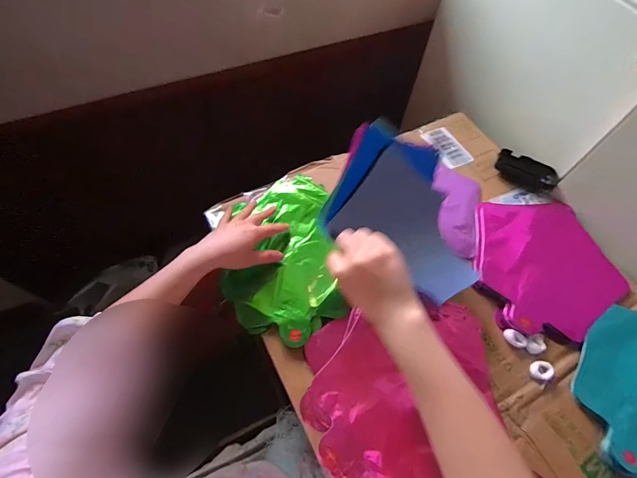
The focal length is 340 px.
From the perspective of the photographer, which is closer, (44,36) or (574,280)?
(574,280)

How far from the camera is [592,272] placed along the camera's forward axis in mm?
556

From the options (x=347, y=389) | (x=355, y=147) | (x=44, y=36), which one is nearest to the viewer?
(x=355, y=147)

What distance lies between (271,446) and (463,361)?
1.307 ft

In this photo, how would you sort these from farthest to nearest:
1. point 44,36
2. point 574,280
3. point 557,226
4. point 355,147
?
point 44,36 → point 557,226 → point 574,280 → point 355,147

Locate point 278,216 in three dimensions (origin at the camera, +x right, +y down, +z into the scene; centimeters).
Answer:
(-6.9, -3.7, 58.2)

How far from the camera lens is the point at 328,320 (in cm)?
49.5

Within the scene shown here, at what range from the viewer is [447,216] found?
22.98 inches

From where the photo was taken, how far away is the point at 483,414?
29.9 cm

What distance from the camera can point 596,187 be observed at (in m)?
0.614

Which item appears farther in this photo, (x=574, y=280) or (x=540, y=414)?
(x=574, y=280)

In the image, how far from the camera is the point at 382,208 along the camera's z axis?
1.772 feet

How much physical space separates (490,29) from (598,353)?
71.1 cm

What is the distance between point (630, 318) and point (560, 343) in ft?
0.455

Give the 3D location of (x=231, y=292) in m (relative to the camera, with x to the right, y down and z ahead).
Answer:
(-0.135, 0.083, 0.530)

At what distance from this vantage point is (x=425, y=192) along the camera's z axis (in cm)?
54.9

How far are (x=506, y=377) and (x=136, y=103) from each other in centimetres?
90.4

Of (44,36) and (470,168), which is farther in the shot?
(44,36)

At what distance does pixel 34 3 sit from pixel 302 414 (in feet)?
3.050

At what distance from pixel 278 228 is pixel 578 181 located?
0.551m

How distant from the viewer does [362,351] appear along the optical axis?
1.569 feet

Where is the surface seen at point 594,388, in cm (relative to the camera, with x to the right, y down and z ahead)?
(39.1, 21.2, 48.4)

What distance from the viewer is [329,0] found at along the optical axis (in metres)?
0.867
